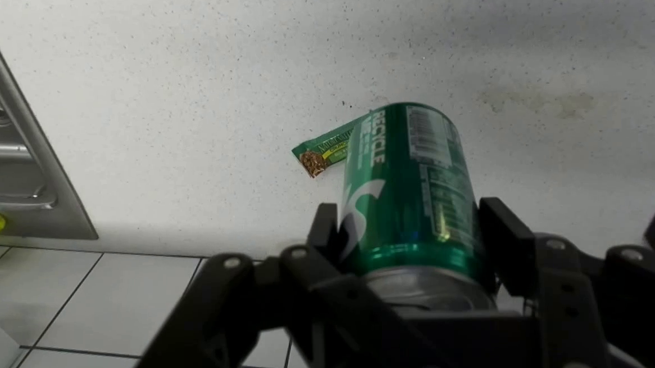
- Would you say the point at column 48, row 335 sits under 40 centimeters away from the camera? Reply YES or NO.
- NO
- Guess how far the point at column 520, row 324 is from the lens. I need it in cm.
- approx. 9.4 centimeters
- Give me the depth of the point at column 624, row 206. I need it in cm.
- approx. 58.3 centimeters
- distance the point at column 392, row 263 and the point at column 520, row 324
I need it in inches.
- approx. 1.7 inches
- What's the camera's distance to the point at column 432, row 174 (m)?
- approx. 0.157 meters
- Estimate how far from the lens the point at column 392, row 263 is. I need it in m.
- approx. 0.131 meters
